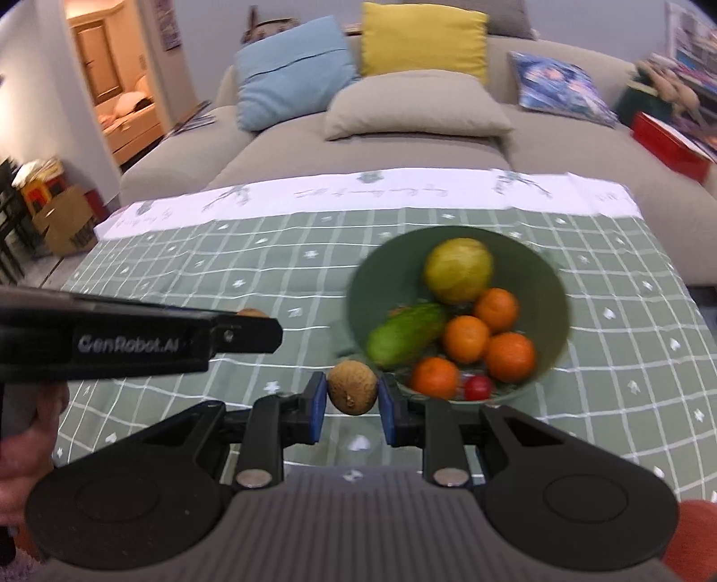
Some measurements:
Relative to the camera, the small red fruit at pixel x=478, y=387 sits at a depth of 27 cm.
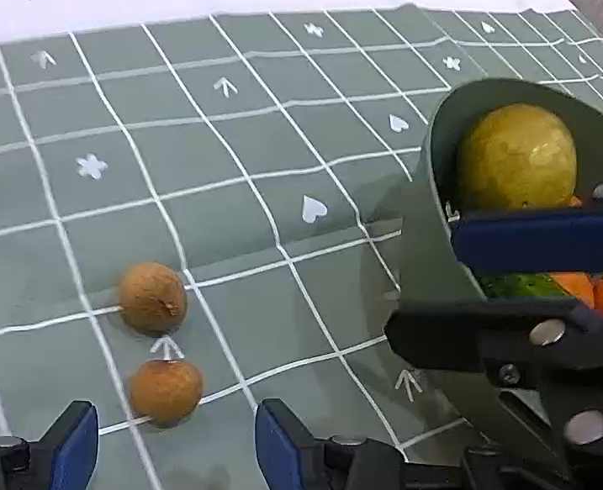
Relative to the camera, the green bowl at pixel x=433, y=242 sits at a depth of 23 cm.
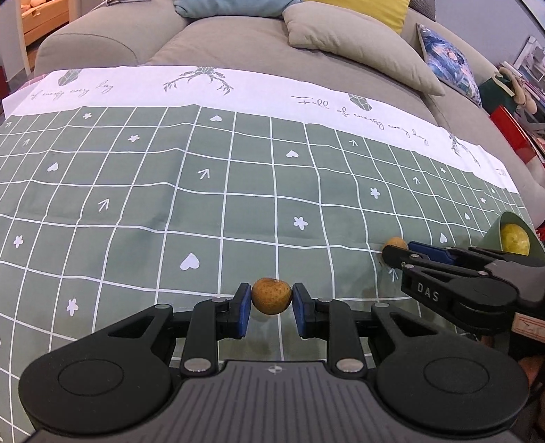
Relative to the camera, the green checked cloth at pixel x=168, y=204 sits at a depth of 22 cm.
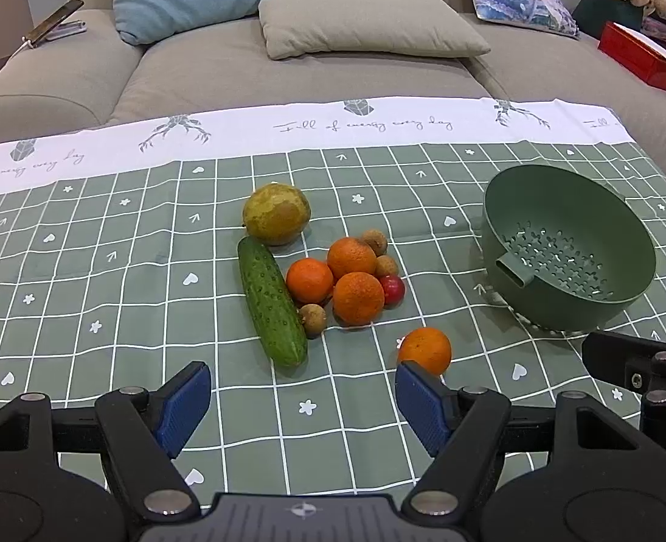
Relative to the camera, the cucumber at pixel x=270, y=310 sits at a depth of 37 cm.
